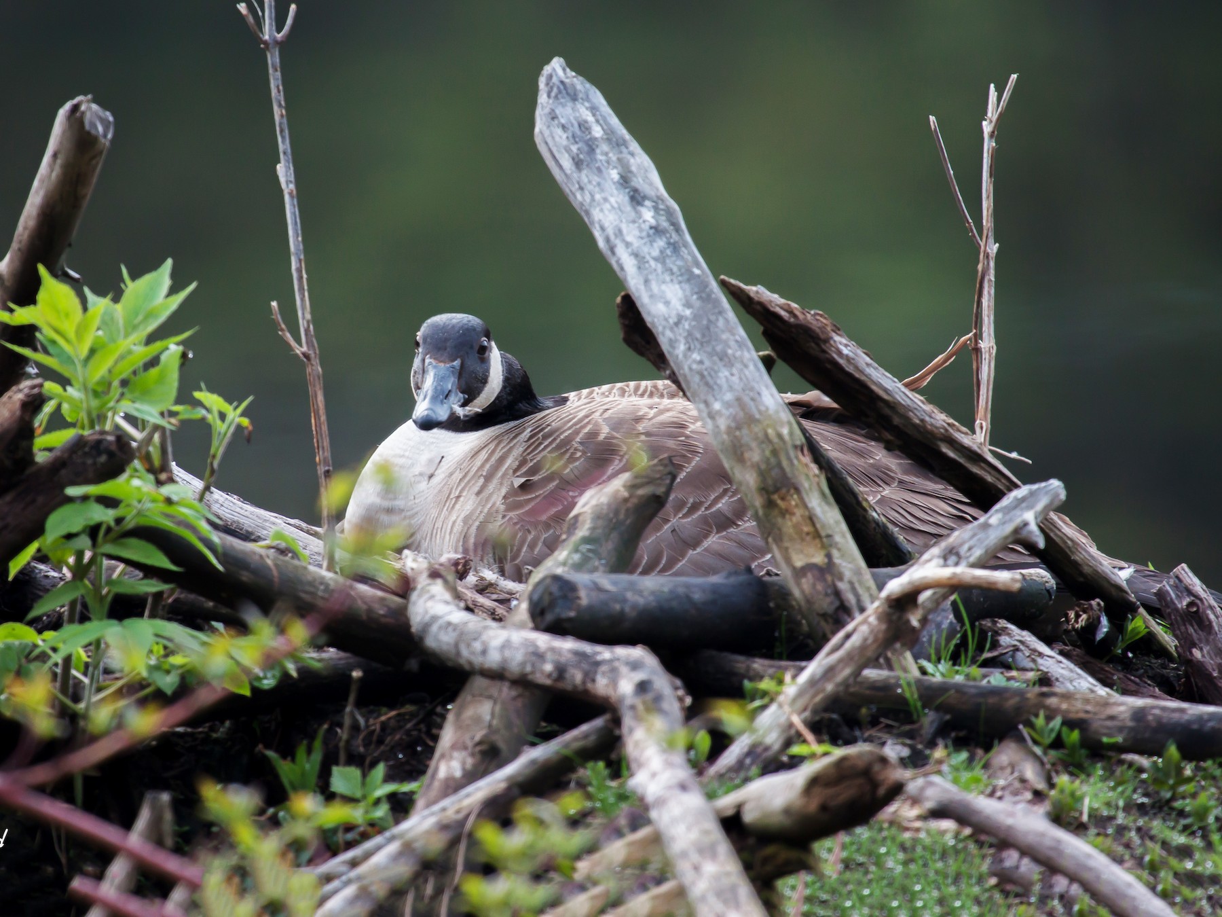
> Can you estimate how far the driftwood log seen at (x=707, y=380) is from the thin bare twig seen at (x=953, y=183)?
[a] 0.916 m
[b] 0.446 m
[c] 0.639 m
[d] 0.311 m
b
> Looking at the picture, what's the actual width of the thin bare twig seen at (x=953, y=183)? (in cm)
0.5 cm
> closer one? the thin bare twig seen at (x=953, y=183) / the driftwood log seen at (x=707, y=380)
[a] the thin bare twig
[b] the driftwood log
b
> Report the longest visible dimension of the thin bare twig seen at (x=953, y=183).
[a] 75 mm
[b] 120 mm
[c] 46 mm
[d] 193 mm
b
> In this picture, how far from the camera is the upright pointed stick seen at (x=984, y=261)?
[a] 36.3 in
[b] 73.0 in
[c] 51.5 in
c
